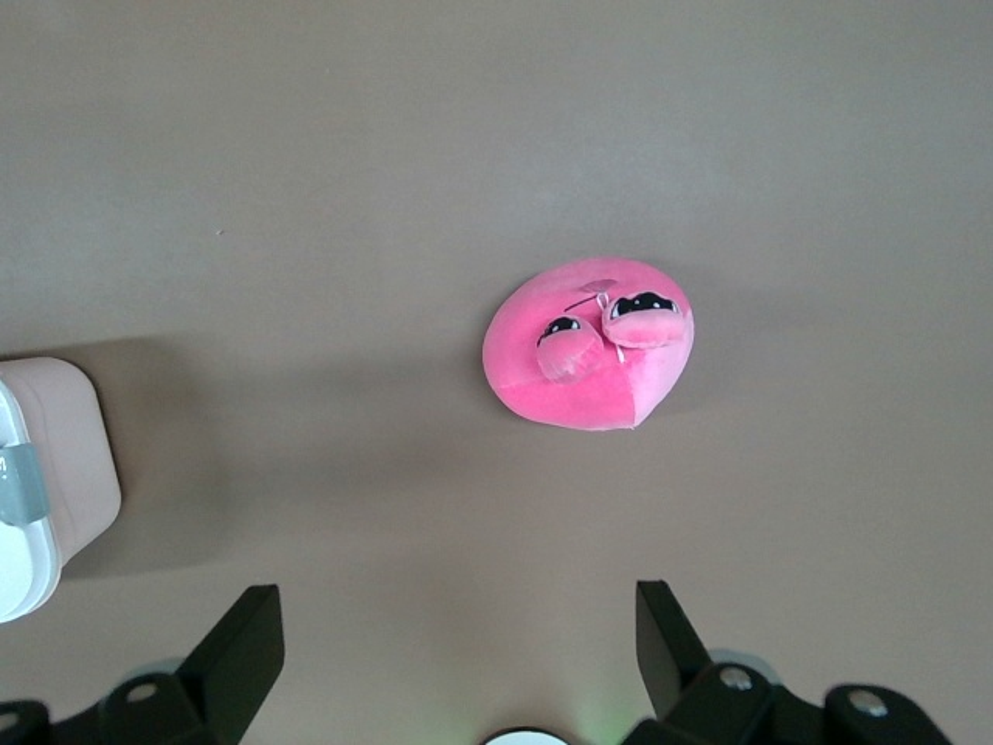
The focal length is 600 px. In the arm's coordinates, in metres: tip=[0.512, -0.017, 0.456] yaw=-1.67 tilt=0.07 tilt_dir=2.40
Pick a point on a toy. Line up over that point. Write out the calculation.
Toy: pixel (587, 345)
Going straight down, the gripper lands at: (502, 370)
Offset right in the picture ≈ 0.062 m
Offset up in the picture ≈ 0.034 m
Picture right, in the arm's axes = (cos(yaw), sin(yaw)) = (cos(-1.67), sin(-1.67)) = (-0.099, -0.995)
Picture up, in the arm's axes = (-sin(yaw), cos(yaw)) = (0.995, -0.099)
Move = offset right × picture right + offset up × picture up = 0.062 × (-0.099, -0.995) + 0.034 × (0.995, -0.099) = (0.028, -0.065) m
New position = tip + move = (0.512, -0.017) + (0.028, -0.065) = (0.540, -0.082) m
Distance to move = √(0.028² + (-0.065)²) = 0.071 m
Lined up before moving (within 0.02 m)? 0.071 ≥ 0.02, so no
